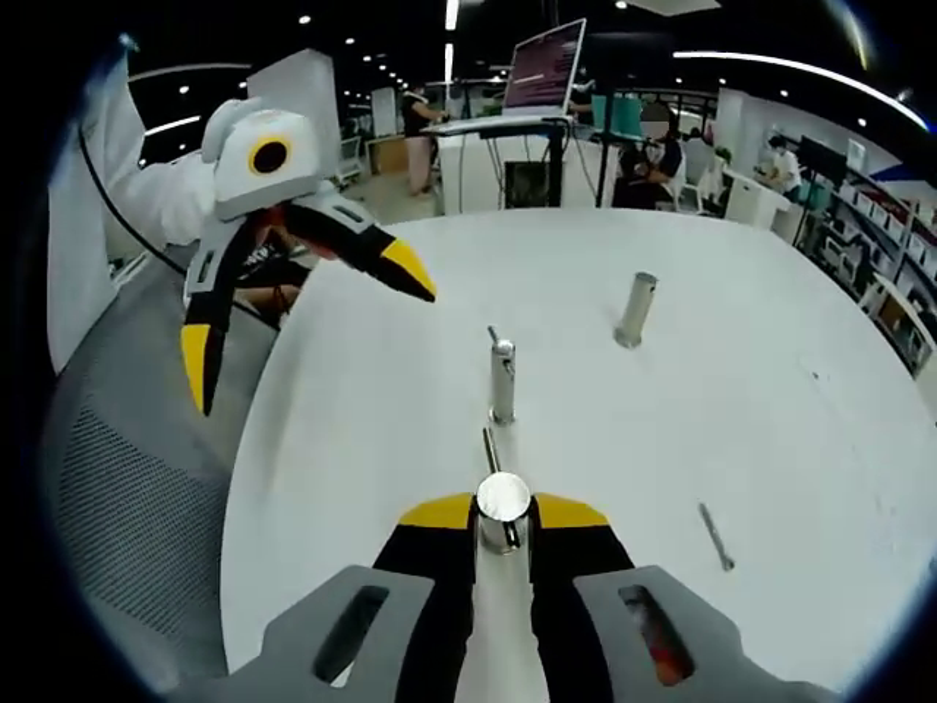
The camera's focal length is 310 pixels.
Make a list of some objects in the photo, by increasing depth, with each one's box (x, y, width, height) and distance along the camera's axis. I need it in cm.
- white office chair: [672, 145, 31, 69], 174.7 cm
- white office chair: [681, 139, 33, 47], 178.8 cm
- white office chair: [695, 155, 31, 47], 221.3 cm
- white office chair: [335, 136, 28, 53], 347.0 cm

